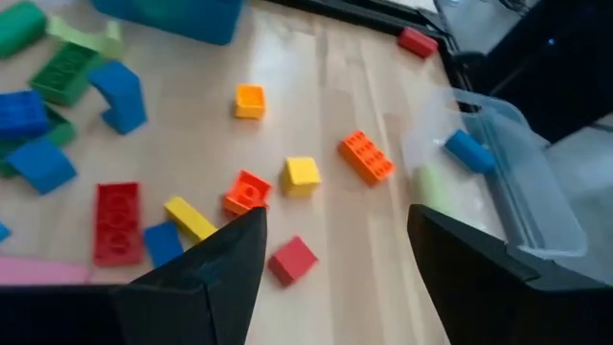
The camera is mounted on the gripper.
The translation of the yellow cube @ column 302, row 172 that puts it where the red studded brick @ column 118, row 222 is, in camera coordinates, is 15 cm to the left, 4 cm down and 7 cm back.
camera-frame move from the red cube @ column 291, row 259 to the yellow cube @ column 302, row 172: 1 cm to the right, 7 cm up and 5 cm forward
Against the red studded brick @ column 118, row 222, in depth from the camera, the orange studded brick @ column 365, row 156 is farther.
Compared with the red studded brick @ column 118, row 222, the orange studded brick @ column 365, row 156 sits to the right in the photo.
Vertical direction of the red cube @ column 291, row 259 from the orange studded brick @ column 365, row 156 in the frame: down
